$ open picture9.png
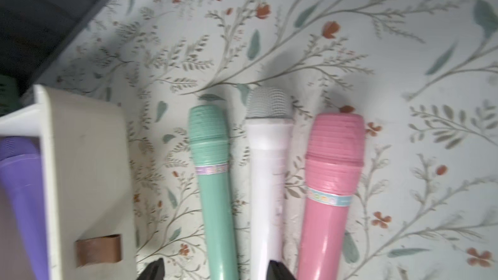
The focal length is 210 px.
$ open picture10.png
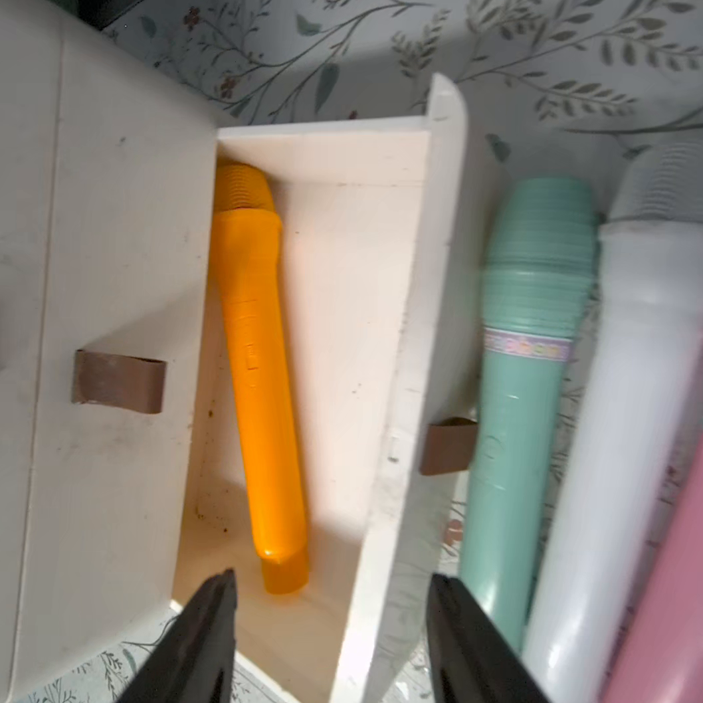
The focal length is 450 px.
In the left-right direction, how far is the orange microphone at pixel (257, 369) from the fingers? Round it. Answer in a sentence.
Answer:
Compared with the fingertips, the orange microphone at pixel (257, 369) sits off to the side by 5 cm to the left.
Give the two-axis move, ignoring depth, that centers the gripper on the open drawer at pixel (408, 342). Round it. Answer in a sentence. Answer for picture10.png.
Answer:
Lining the jaws up with the open drawer at pixel (408, 342) requires a translation of 3 cm to the right and 1 cm up.
